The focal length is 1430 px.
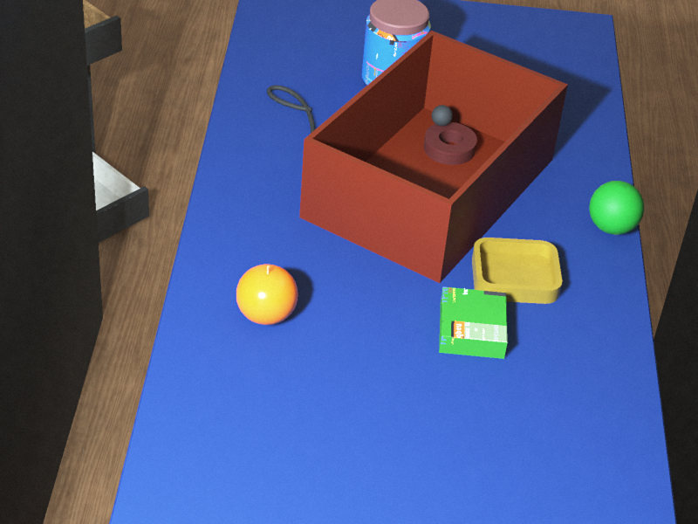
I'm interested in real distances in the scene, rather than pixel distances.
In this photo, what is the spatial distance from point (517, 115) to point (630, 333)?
366 millimetres

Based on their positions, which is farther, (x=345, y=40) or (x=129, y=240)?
(x=129, y=240)

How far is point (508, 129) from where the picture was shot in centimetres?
188.8

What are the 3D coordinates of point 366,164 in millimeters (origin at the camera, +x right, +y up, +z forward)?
(20, 112, 1652)

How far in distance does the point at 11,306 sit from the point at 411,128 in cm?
60.0

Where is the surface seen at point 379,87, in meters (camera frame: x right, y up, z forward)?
(0.039, 0.218, 1.792)

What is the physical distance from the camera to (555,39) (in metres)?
2.105

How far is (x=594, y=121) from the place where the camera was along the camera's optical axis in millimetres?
1955

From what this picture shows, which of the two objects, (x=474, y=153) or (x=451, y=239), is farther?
(x=474, y=153)

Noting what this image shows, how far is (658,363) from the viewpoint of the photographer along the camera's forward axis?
256.0 centimetres

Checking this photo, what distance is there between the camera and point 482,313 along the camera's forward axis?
5.292 ft

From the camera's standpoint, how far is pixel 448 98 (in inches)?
75.36

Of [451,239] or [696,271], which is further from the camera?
[696,271]

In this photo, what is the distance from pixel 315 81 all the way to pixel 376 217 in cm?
36.5

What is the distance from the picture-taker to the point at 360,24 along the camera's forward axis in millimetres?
2099

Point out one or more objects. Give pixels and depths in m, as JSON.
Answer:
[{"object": "jar", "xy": [392, 33], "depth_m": 1.902}]

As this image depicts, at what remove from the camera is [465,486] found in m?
1.458

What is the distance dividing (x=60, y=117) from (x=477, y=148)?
0.666 m
